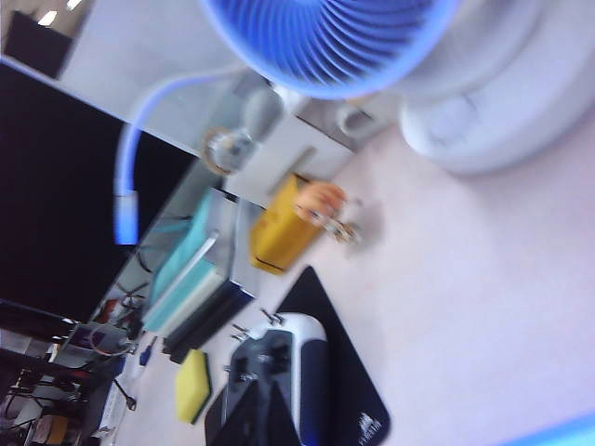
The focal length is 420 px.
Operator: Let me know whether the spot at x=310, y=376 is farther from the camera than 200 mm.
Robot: yes
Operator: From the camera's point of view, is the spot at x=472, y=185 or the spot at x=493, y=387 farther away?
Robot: the spot at x=472, y=185
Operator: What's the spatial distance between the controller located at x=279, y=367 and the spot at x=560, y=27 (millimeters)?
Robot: 400 mm
